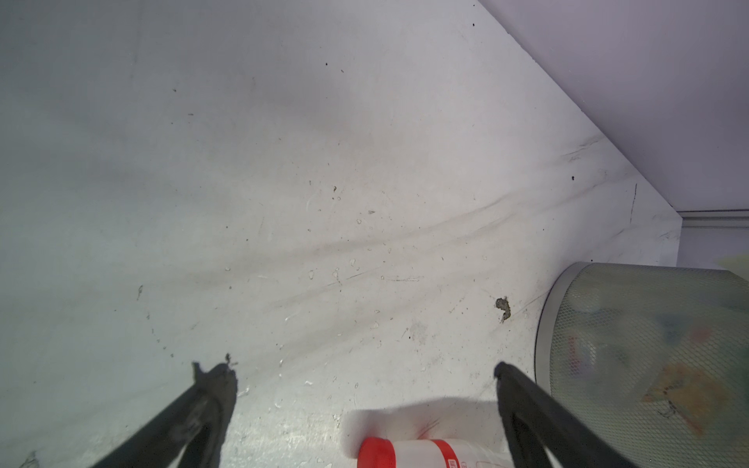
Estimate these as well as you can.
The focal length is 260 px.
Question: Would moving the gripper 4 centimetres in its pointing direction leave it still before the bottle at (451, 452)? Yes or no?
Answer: Yes

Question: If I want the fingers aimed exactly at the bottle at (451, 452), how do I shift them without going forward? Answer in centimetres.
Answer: 6.8 centimetres right / 16.3 centimetres down

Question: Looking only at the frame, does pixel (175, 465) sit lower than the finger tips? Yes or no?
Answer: Yes

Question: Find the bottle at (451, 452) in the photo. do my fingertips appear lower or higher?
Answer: Higher

